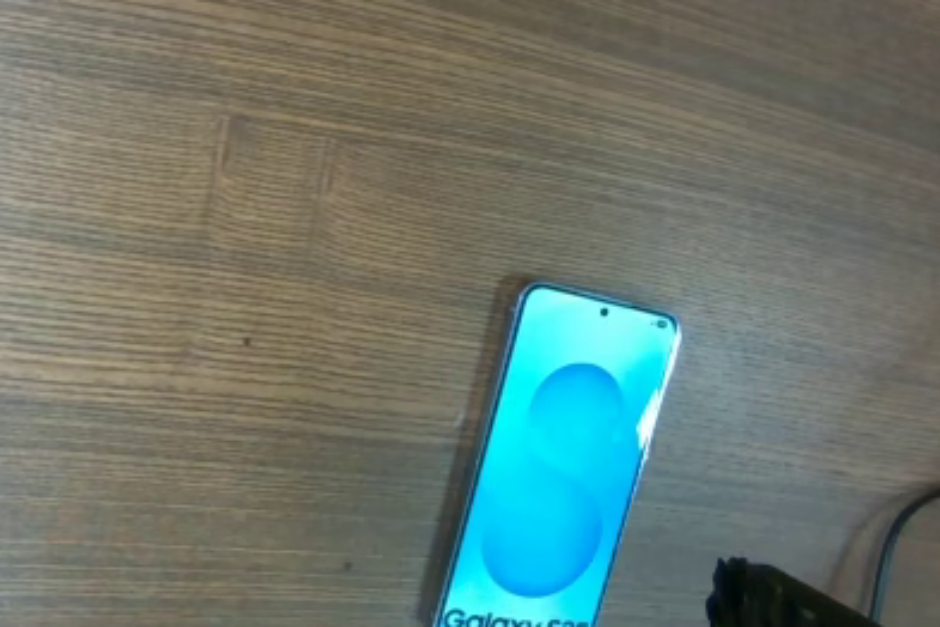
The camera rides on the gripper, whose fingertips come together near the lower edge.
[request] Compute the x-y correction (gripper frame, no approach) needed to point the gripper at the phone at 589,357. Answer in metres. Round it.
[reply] right 0.09m and down 0.07m
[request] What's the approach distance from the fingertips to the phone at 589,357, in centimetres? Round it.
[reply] roughly 19cm
